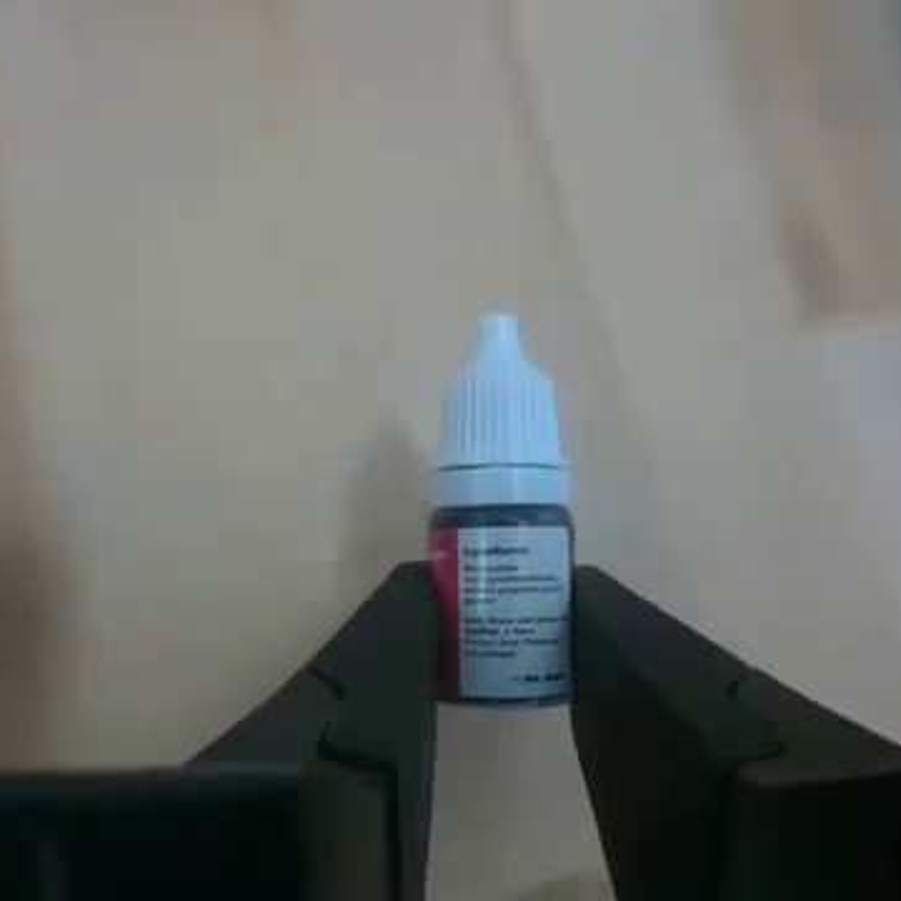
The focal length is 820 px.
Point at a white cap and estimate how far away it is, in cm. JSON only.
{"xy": [499, 466], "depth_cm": 9.8}
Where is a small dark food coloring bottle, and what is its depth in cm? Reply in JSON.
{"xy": [499, 524], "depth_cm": 9.6}
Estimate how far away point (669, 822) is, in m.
0.070
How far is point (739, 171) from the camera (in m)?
0.159
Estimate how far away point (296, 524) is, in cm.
12.5
